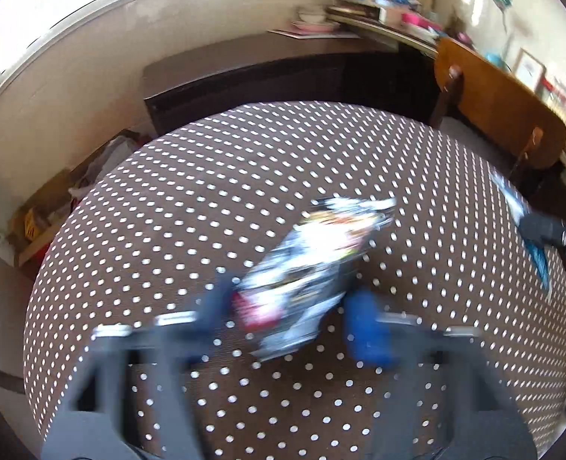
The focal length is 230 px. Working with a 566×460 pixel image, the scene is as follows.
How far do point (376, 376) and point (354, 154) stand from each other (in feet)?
0.505

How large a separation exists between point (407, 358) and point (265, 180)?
0.434ft

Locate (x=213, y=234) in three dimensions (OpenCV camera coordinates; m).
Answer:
(-0.041, 0.003, 0.132)

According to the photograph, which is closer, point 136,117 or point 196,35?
point 196,35

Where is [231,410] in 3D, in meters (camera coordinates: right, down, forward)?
(-0.025, 0.086, 0.083)

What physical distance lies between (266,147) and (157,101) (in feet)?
1.332

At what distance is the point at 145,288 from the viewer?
114 mm

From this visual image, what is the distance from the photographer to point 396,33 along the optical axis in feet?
1.587

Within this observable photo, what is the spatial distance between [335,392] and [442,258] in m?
0.104

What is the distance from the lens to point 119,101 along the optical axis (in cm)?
61.7

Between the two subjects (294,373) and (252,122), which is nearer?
(294,373)

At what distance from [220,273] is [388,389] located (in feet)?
0.351

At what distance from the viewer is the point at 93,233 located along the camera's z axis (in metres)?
0.132

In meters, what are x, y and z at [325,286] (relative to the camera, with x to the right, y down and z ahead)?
(0.016, 0.021, 0.084)

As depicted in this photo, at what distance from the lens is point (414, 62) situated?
1.956ft

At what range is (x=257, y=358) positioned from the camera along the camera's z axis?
0.097m

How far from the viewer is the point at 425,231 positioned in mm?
133

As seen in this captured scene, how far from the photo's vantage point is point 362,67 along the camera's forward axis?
592 mm

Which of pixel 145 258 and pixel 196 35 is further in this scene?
pixel 196 35

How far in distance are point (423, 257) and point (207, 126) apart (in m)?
0.202

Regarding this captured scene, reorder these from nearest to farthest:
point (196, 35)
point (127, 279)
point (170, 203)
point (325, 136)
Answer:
point (127, 279)
point (170, 203)
point (325, 136)
point (196, 35)

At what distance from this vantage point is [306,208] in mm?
142

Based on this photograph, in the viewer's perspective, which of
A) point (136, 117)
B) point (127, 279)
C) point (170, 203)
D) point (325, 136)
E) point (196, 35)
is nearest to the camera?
point (127, 279)
